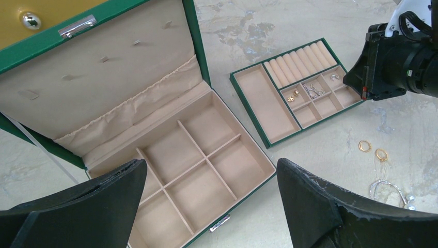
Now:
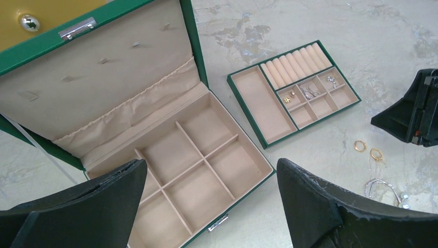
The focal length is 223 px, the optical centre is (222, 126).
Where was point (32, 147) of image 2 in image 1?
[33, 146]
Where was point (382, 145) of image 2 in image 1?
[387, 145]
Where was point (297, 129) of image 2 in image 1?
[300, 129]
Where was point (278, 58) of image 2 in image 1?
[282, 56]
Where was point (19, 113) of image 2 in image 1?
[20, 112]
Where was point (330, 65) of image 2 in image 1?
[334, 63]
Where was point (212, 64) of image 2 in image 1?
[215, 62]
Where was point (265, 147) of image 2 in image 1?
[268, 147]
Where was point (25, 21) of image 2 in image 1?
[26, 19]
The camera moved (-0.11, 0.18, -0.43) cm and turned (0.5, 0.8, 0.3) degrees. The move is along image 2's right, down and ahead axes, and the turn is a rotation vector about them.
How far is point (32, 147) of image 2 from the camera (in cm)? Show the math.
In image 1: (33, 146)
Lens distortion: small
Without the rotation = (33, 146) rotated by (-0.5, -0.8, -0.3) degrees = (28, 149)
Parallax in x = 28 - 32 = -4 px, too small to triangulate
Estimated depth ≈ 37.5 cm
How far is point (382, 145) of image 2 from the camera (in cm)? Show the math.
In image 1: (387, 145)
Lens distortion: small
Without the rotation = (387, 145) rotated by (-0.5, -0.8, -0.3) degrees = (382, 146)
Parallax in y = 146 - 145 = 1 px, too small to triangulate
Estimated depth ≈ 42.4 cm
